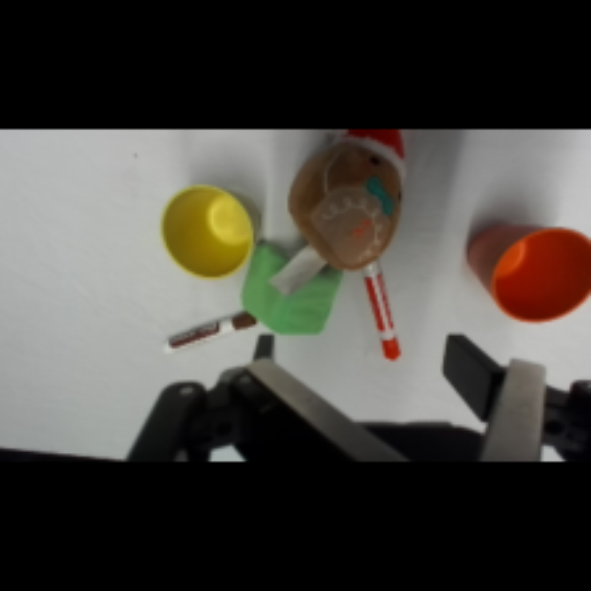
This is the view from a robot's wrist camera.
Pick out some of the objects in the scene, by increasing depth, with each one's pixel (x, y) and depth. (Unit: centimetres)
- brown plush toy: [346, 199]; 24.2 cm
- orange cup: [531, 273]; 30.5 cm
- red marker: [373, 275]; 32.6 cm
- yellow cup: [207, 230]; 33.2 cm
- green cloth: [304, 312]; 33.3 cm
- brown marker: [188, 339]; 37.7 cm

